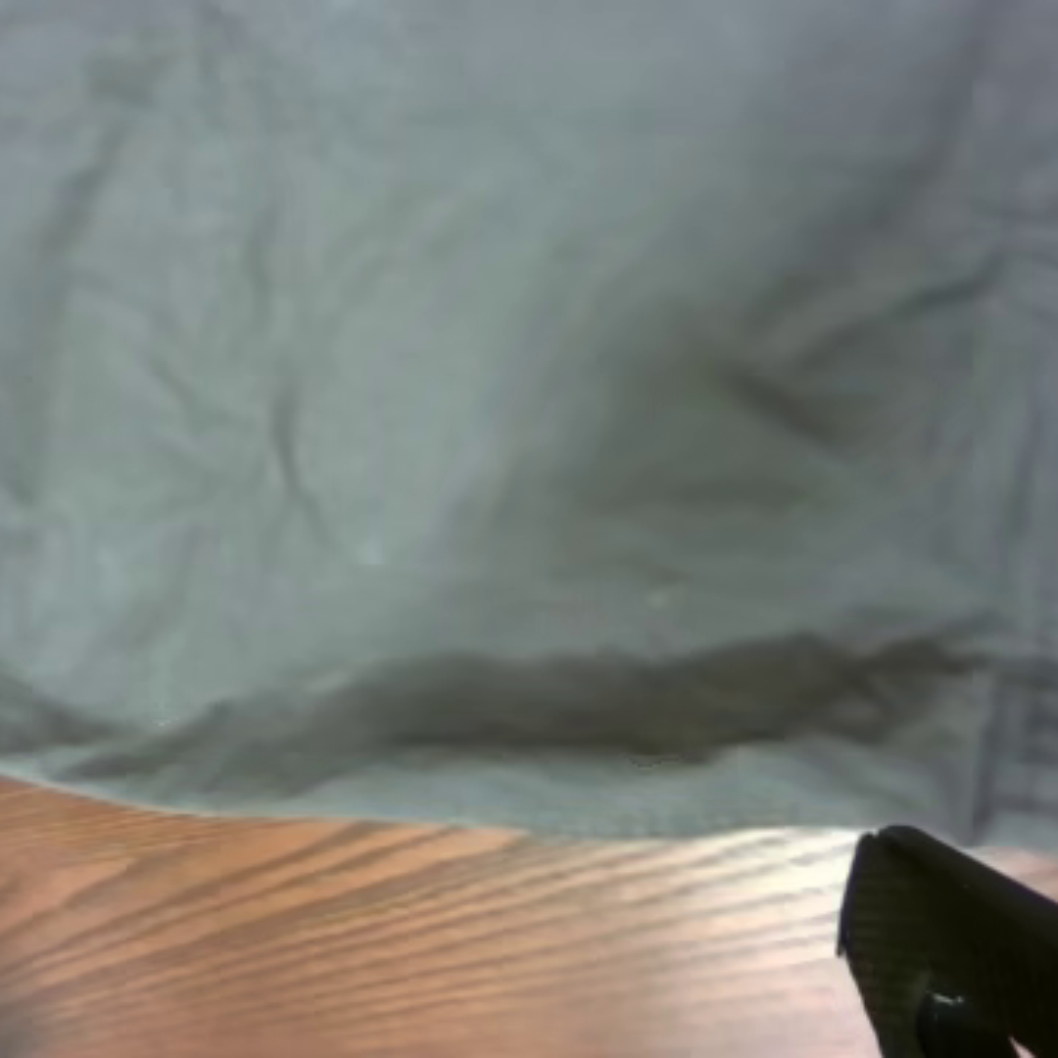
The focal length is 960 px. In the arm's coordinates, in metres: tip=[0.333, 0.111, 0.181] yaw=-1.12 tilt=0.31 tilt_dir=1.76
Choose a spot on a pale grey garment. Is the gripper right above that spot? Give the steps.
Pale grey garment: at (574, 415)
Spot straight below the gripper: (603, 429)
Gap right in the picture ≈ -0.008 m
Gap up in the picture ≈ 0.003 m
Picture right, in the arm's axes = (cos(yaw), sin(yaw)) = (cos(-1.12), sin(-1.12)) = (0.436, -0.900)
Picture up, in the arm's axes = (-sin(yaw), cos(yaw)) = (0.900, 0.436)
Move = gap right × picture right + gap up × picture up = -0.008 × (0.436, -0.900) + 0.003 × (0.900, 0.436) = (-0.001, 0.009) m
Target = tip + move = (0.333, 0.111) + (-0.001, 0.009) = (0.332, 0.120) m
Length of the move = √((-0.001)² + 0.009²) = 0.009 m
Lined up (within 0.02 m)? 0.009 < 0.02, so yes
